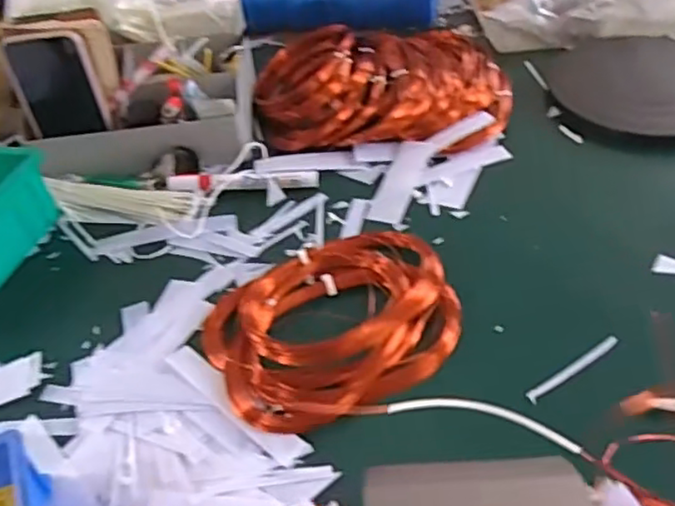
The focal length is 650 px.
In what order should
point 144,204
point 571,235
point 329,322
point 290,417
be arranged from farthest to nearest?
point 144,204 > point 571,235 > point 329,322 > point 290,417

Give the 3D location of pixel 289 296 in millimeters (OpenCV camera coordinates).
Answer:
(-37, 34, 512)

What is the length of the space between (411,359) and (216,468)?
0.154 metres

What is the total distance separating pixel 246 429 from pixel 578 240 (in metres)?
0.310

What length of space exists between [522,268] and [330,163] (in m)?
0.220

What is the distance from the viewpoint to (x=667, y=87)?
2.352 ft

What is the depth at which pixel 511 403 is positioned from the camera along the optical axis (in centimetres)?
43.8

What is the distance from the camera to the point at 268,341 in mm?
489

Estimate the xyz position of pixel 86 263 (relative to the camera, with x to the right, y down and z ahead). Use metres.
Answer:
(-0.224, 0.009, 0.588)

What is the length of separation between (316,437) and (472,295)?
0.554 feet

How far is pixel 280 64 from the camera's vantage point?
0.777 m

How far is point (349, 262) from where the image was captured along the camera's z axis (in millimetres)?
511

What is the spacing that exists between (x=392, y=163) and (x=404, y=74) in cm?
11.5

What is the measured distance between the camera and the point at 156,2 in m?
0.673

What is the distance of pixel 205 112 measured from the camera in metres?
0.628

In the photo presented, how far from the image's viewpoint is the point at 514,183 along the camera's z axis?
596 millimetres

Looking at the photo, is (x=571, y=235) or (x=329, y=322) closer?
(x=329, y=322)

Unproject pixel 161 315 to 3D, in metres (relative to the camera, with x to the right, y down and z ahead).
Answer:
(-0.142, 0.050, 0.534)

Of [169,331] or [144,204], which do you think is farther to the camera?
[144,204]

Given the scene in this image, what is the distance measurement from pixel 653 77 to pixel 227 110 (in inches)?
19.15

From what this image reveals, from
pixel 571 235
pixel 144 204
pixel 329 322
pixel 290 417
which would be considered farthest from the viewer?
pixel 144 204

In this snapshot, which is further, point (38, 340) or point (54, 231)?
point (54, 231)

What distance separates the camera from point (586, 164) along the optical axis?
60.6 cm
